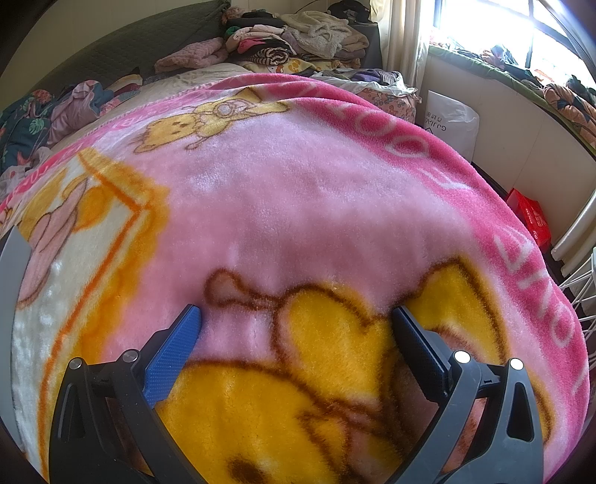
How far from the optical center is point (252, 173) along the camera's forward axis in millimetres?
157

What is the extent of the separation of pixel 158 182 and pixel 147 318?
0.119m

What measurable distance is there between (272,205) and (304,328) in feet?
0.251

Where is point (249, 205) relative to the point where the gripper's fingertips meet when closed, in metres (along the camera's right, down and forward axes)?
(-0.030, -0.061, 0.008)

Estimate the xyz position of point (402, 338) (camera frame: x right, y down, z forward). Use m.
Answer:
(0.045, 0.040, 0.083)

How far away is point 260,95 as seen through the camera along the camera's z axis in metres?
0.296

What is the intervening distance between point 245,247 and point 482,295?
13.0 centimetres

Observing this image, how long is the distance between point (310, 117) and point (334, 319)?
20.8cm

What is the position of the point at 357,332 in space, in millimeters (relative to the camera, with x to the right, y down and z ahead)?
(26, 37, 89)

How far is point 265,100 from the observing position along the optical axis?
11.12 inches

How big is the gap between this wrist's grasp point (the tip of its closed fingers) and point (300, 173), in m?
0.090

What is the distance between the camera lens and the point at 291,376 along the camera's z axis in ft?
0.255

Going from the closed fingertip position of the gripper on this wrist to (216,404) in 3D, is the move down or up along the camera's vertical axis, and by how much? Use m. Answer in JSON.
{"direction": "down", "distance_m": 0.025}

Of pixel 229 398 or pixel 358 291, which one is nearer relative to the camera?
pixel 229 398

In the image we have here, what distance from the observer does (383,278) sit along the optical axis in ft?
0.338

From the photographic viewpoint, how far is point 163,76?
38.81 inches

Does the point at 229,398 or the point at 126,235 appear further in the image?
the point at 126,235

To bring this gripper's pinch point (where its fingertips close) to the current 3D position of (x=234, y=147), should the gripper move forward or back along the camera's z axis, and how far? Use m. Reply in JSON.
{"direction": "forward", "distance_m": 0.055}

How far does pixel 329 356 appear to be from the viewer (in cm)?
8.3

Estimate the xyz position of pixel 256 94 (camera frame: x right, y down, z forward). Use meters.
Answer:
(-0.062, -0.239, 0.303)

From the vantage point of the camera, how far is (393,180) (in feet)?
0.472

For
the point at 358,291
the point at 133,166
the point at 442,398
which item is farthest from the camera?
the point at 133,166

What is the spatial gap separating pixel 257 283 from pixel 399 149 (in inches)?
6.41

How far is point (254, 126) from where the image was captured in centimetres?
21.1

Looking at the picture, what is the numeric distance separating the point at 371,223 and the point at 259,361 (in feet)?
0.295

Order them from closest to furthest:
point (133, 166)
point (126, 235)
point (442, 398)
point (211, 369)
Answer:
point (442, 398) < point (211, 369) < point (126, 235) < point (133, 166)

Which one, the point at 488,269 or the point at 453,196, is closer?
the point at 488,269
